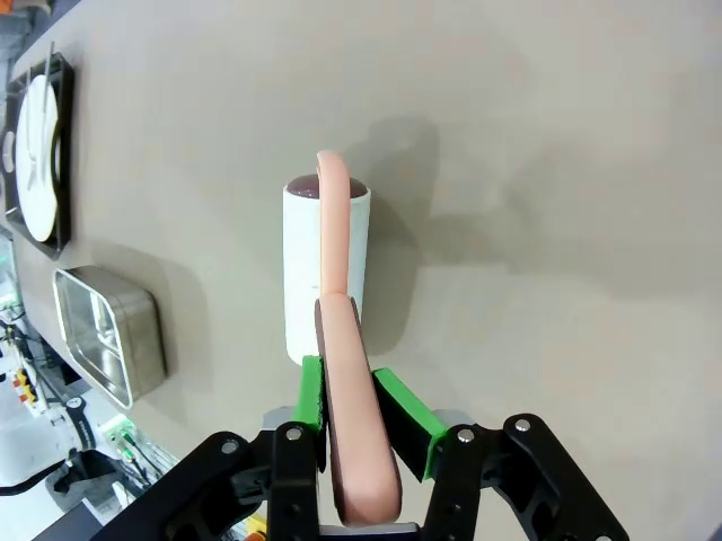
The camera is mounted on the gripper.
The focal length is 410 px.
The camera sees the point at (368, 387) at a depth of 13 centimeters.
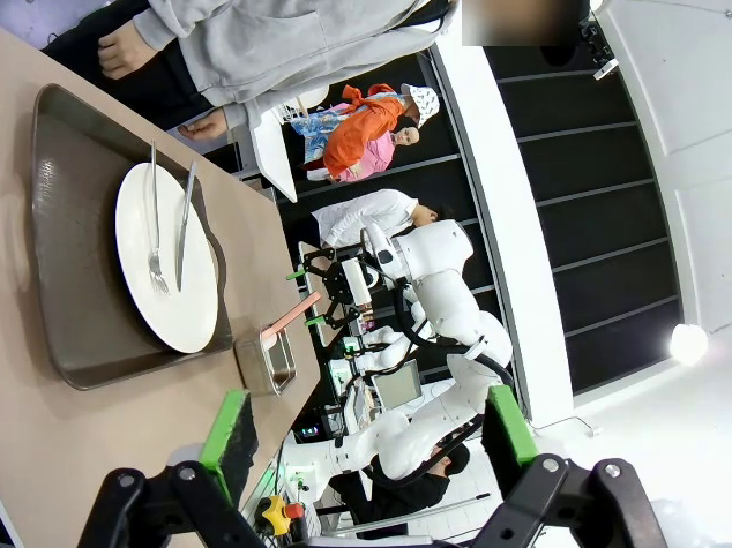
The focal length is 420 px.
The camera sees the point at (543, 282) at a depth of 455 centimeters.
